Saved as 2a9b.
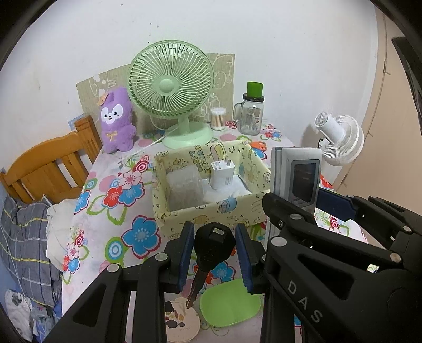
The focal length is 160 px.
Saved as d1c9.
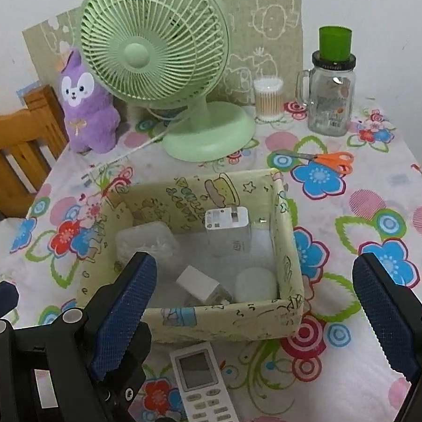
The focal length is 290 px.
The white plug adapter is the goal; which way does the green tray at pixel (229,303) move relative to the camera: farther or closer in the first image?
farther
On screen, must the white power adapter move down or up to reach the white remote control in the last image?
down
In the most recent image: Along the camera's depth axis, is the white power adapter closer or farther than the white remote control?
farther
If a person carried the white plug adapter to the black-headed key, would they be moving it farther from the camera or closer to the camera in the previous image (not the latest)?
closer
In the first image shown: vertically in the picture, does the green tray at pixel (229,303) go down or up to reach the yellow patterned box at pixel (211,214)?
up
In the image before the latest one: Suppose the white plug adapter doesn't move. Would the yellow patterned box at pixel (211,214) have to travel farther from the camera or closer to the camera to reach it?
farther
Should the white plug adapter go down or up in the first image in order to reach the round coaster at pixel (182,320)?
down
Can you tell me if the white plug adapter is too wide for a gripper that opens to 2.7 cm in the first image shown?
yes
